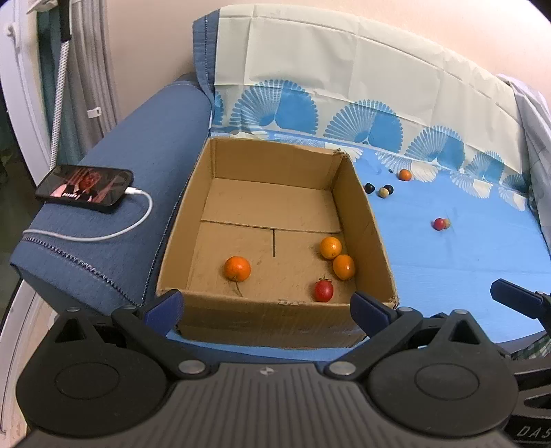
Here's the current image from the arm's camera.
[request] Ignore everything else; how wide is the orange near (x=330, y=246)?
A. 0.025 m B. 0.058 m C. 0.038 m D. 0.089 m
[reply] C.
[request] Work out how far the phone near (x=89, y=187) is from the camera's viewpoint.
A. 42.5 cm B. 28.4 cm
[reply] B.
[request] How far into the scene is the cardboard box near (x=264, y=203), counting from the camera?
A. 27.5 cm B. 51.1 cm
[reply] B.
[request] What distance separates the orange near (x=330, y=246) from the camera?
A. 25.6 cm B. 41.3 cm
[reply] B.
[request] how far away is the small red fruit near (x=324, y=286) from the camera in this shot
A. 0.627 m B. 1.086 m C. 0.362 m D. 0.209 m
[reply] C.
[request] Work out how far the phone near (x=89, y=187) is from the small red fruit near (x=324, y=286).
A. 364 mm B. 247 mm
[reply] A.
